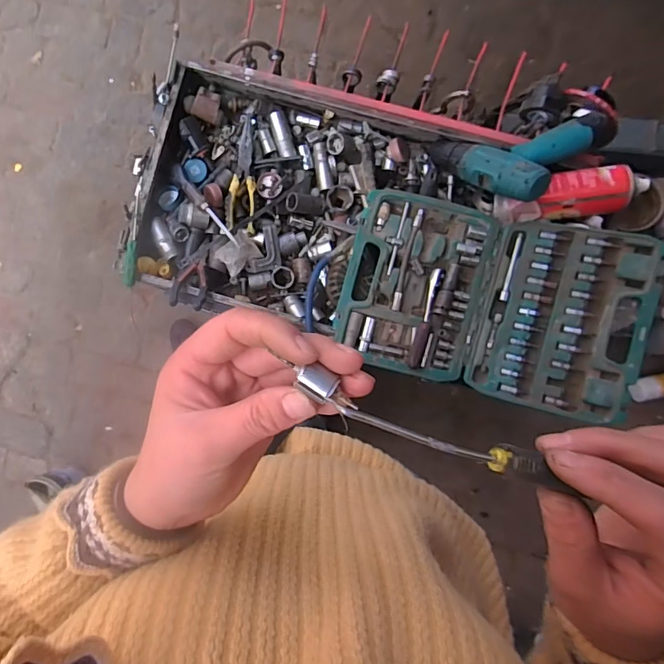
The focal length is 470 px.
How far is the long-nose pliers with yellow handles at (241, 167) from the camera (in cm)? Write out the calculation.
Edges: (252, 106), (229, 228)
Actual size ≈ 19.9 cm
Size in the image = sqrt((252 - 229)^2 + (228 - 106)^2) = 124 px
Distance = focal length * actual size / size in the image = 470 * 19.9 / 124 = 75.4 cm
